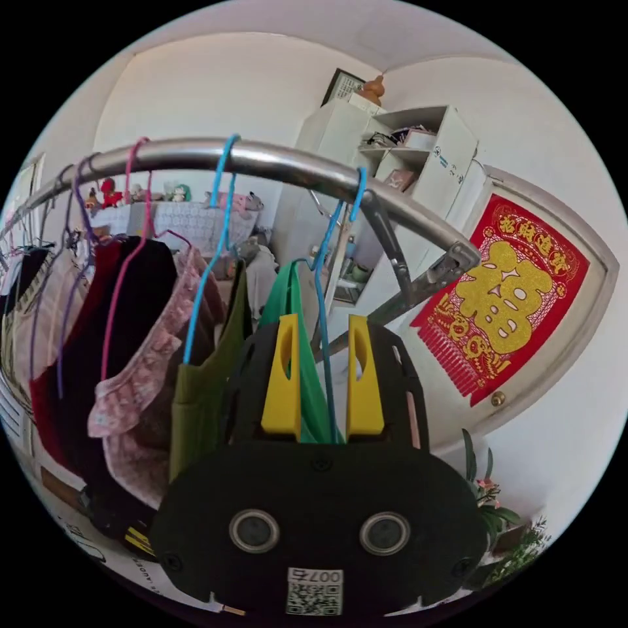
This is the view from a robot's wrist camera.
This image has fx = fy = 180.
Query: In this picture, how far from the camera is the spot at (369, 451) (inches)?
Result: 1.8in
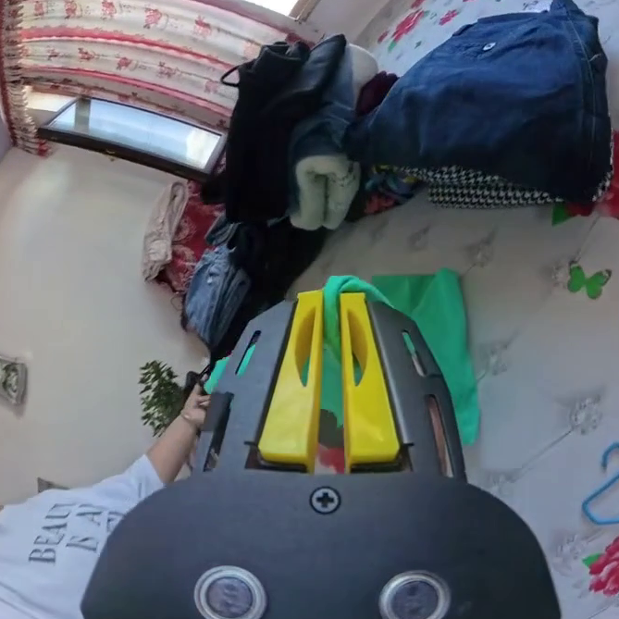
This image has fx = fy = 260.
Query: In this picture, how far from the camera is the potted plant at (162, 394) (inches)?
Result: 54.3in
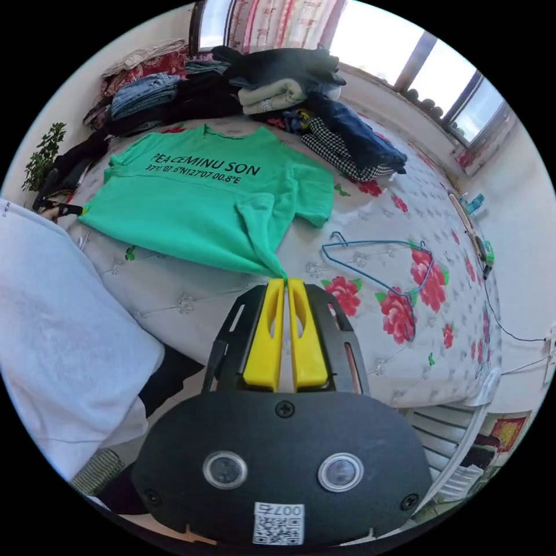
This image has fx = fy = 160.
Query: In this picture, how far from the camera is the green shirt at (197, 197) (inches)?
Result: 13.3in
